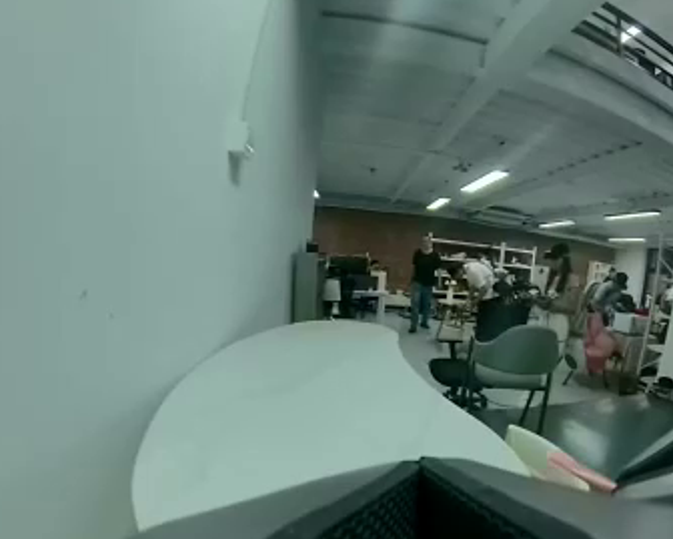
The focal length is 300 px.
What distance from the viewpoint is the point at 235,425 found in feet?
1.500

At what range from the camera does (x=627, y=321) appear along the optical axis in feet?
8.607

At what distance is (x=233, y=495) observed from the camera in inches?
11.95

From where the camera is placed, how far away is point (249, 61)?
827 mm

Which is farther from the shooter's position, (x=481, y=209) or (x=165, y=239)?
(x=481, y=209)

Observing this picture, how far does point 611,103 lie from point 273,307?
2.689 meters

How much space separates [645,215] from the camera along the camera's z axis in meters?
3.237

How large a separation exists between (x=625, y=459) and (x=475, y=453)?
1761 mm

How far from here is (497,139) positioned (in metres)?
3.048

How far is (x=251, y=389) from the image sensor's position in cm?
59.3

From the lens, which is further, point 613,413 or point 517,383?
point 613,413

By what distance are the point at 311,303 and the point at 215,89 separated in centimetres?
136.1

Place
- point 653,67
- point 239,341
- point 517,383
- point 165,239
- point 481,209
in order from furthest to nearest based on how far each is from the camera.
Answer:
1. point 481,209
2. point 653,67
3. point 517,383
4. point 239,341
5. point 165,239

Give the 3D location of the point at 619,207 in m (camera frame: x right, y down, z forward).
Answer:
(4.580, -1.224, 3.632)

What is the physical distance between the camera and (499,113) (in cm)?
252.1

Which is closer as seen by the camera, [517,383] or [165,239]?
[165,239]

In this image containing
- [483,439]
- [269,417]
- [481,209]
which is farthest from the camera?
[481,209]

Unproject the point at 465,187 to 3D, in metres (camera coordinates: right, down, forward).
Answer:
(1.760, -1.205, 3.962)

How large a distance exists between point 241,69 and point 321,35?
130.9 cm

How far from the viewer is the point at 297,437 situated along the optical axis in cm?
43.2

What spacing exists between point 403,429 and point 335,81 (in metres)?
2.808

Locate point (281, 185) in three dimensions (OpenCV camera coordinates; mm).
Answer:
(-266, -398, 1467)

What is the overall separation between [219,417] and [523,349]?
130.7 cm
